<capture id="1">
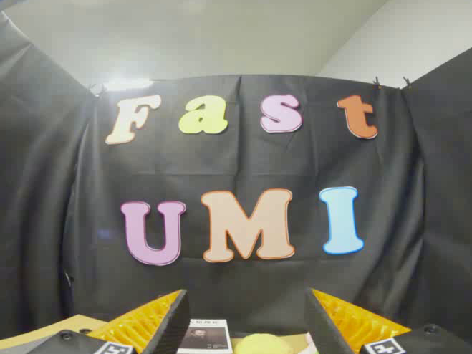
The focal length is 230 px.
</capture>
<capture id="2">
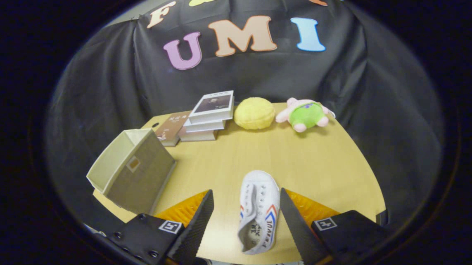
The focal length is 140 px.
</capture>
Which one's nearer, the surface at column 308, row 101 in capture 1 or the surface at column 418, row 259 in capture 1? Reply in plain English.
Looking at the surface at column 308, row 101 in capture 1 and the surface at column 418, row 259 in capture 1, the camera sits closer to the surface at column 418, row 259 in capture 1.

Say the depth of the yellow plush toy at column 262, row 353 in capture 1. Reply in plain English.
The distance between the lens and the yellow plush toy at column 262, row 353 in capture 1 is 432 millimetres.

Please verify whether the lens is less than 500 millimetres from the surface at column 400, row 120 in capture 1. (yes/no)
no

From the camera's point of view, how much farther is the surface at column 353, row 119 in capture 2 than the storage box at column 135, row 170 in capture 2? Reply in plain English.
The range offset of the surface at column 353, row 119 in capture 2 beyond the storage box at column 135, row 170 in capture 2 is 415 millimetres.

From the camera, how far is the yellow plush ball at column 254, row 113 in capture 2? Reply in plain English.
The camera is separated from the yellow plush ball at column 254, row 113 in capture 2 by 492 millimetres.

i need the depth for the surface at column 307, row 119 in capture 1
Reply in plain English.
The depth of the surface at column 307, row 119 in capture 1 is 1075 millimetres.

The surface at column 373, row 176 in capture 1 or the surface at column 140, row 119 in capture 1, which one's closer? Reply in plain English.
Between the surface at column 140, row 119 in capture 1 and the surface at column 373, row 176 in capture 1, the one closer to the camera is the surface at column 373, row 176 in capture 1.

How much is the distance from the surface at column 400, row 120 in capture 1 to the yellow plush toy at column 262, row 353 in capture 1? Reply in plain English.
The yellow plush toy at column 262, row 353 in capture 1 lies at a distance from the surface at column 400, row 120 in capture 1 of about 1338 millimetres.

